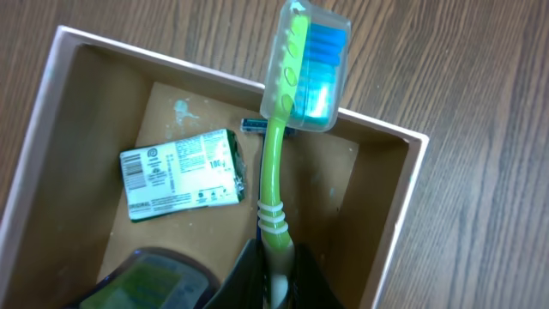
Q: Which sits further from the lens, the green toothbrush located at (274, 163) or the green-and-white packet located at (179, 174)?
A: The green-and-white packet
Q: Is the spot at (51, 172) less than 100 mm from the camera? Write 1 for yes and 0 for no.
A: 0
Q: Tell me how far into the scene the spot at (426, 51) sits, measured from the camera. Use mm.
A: 231 mm
